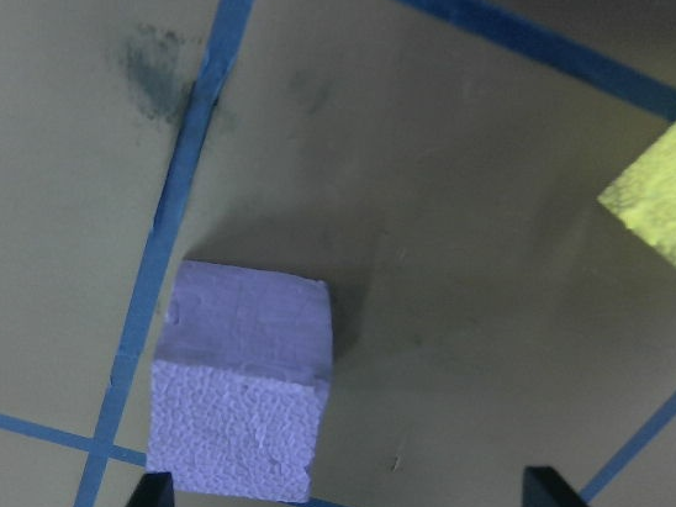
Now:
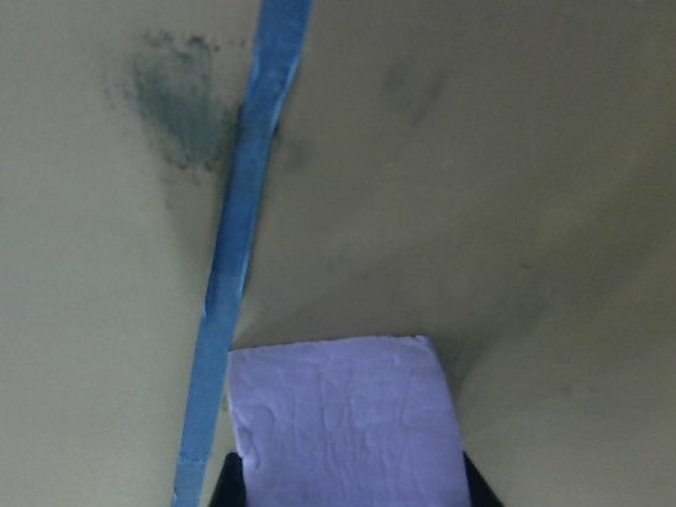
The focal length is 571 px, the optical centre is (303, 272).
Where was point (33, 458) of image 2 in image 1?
[8, 330]
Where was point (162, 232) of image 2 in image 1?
[130, 162]
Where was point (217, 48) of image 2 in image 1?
[183, 42]
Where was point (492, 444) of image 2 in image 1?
[360, 379]
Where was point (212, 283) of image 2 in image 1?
[161, 207]
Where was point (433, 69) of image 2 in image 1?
[323, 78]
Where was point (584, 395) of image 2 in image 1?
[430, 346]
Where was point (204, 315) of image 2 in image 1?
[152, 230]
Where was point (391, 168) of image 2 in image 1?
[292, 142]
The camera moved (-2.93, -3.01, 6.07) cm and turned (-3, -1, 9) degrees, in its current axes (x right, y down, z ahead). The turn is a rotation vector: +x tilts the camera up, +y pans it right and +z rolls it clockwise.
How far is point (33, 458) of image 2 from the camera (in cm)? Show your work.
Match in image 1: (8, 330)
Lens distortion: small
Corrected for the turn = (8, 330) rotated by (3, 1, -9) degrees = (32, 344)
Parallax in y = 344 − 458 = -114 px
Pixels from centre = 344 − 272 = 72 px
Depth = (focal length × move down − pixels from centre × move ahead) / parallax = (571 × (-3.01) − 72 × 6.07) / (-114) = (-1718.71 − 437.04) / (-114) = -2155.75 / (-114) = 18.9 cm
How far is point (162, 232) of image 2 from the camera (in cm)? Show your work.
Match in image 1: (130, 162)
Lens distortion: small
Corrected for the turn = (130, 162) rotated by (3, 1, -9) degrees = (122, 159)
Parallax in y = 159 − 232 = -73 px
Pixels from centre = 159 − 272 = -113 px
Depth = (focal length × move down − pixels from centre × move ahead) / parallax = (571 × (-3.01) − (-113) × 6.07) / (-73) = (-1718.71 − (-685.91)) / (-73) = -1032.8 / (-73) = 14.1 cm
